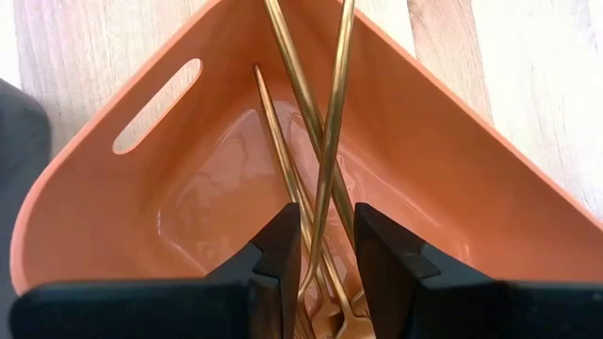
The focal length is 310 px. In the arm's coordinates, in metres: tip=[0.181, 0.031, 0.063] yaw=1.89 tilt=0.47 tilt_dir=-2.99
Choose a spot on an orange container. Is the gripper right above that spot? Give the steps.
Orange container: at (123, 207)
Where the gripper would land: (307, 213)
Offset right in the image: about -0.090 m
Offset up in the image: about 0.003 m
Image right, in the arm's axes = (cos(yaw), sin(yaw)) = (cos(1.89), sin(1.89)) = (-0.314, 0.949)
Image up, in the arm's axes = (-sin(yaw), cos(yaw)) = (-0.949, -0.314)
Move = offset right * image right + offset up * image up = -0.090 * (-0.314, 0.949) + 0.003 * (-0.949, -0.314) = (0.025, -0.086) m
Target = tip + move = (0.181, 0.031) + (0.025, -0.086) = (0.206, -0.055) m
Length of the move = sqrt(0.025^2 + (-0.086)^2) = 0.090 m
Lined up (within 0.02 m)? 0.090 >= 0.02, so no
